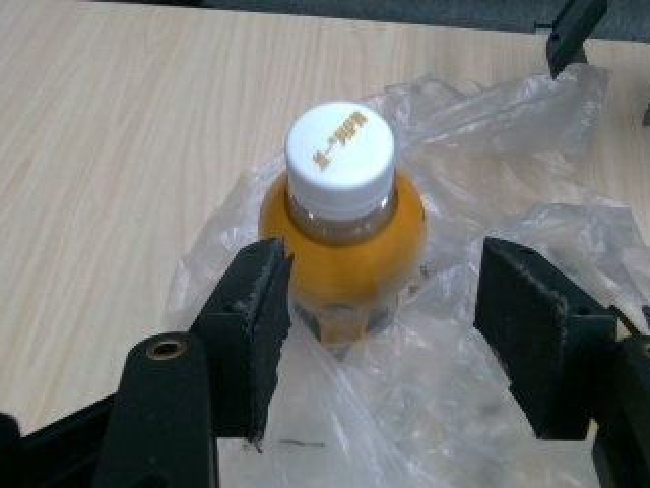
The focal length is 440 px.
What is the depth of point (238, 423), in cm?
7.4
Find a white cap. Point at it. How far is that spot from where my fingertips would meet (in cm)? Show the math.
Where the fingertips would meet: pixel (383, 273), depth ≈ 11.4 cm
White cap: pixel (340, 147), depth ≈ 11.5 cm
Forward = object depth - fingertip depth = 11.5 - 11.4 = 0.1 cm
Right of the fingertips ≈ -1.1 cm
Down from the fingertips ≈ -3.3 cm
Distance = √(forward² + right² + down²) = √(0.1² + (-1.1)² + (-3.3)²) = 3.5 cm
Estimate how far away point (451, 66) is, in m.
0.353
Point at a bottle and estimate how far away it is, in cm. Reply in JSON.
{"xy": [344, 208], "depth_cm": 11.8}
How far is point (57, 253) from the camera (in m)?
0.287
